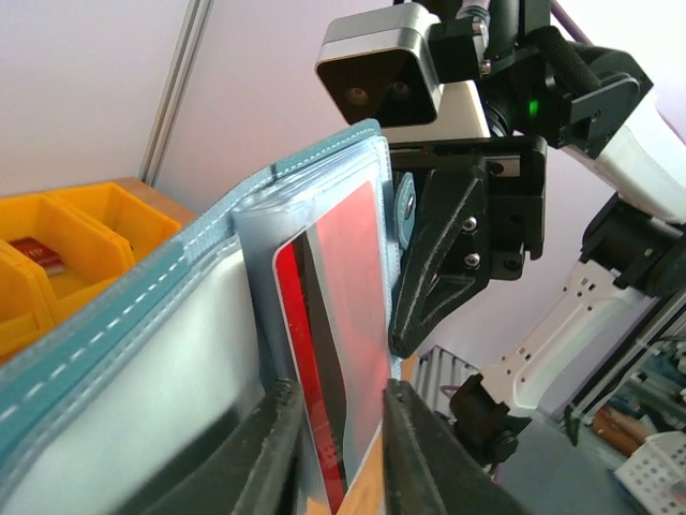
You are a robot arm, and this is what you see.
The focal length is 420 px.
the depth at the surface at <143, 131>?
That's 33.7 in.

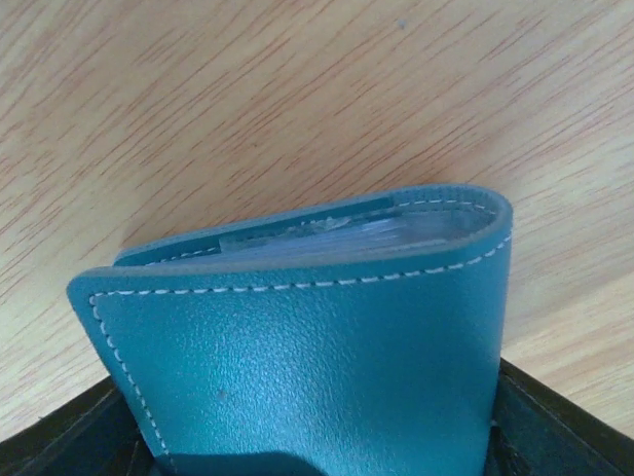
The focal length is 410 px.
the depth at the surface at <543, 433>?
That's 2.6 in.

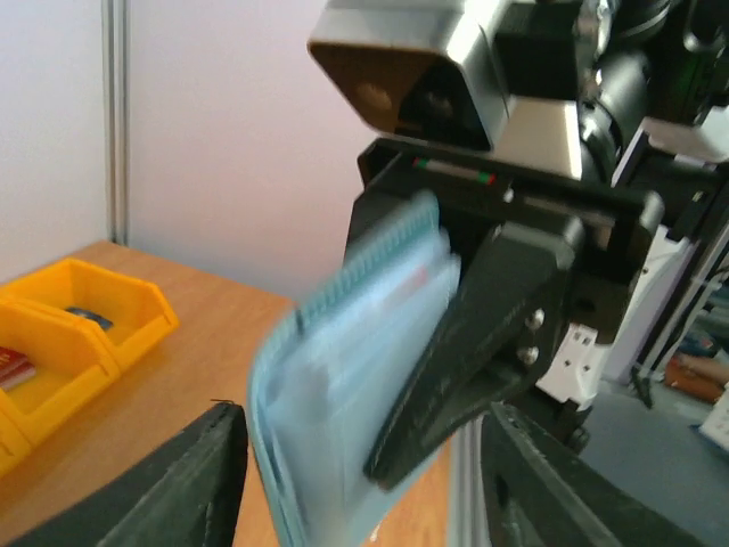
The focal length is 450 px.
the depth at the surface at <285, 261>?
That's 32.9 in.

